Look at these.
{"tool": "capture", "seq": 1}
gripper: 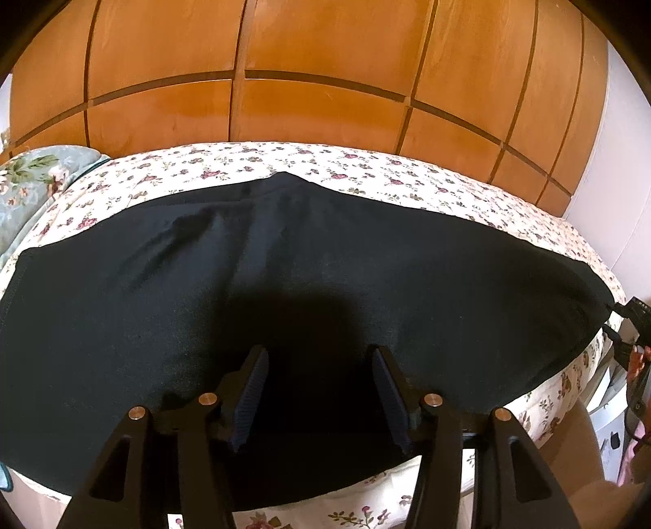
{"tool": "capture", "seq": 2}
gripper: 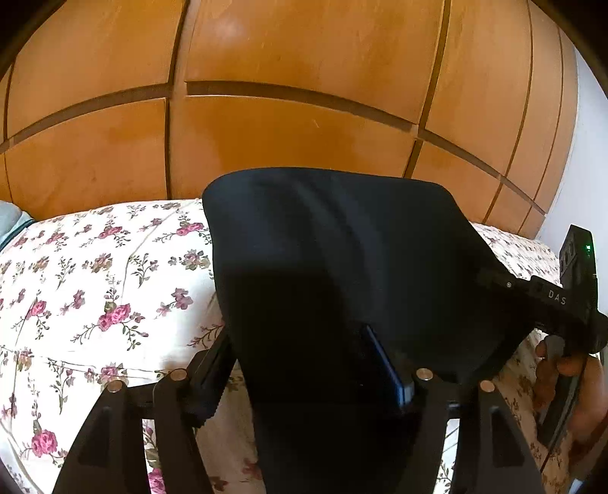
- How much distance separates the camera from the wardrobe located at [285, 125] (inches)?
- 11.5 in
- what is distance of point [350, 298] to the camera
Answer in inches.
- 5.1 in
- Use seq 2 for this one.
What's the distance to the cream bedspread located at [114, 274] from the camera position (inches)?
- 6.5 in
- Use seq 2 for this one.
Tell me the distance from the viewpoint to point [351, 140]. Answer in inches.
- 12.9 in
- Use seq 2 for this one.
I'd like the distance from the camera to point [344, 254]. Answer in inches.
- 5.9 in
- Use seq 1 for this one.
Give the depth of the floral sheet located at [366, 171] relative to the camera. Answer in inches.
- 15.4 in
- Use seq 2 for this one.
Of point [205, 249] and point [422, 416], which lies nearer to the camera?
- point [422, 416]
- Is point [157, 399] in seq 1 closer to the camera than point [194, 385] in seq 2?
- no
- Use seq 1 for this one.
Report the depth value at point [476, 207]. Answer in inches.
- 15.1 in
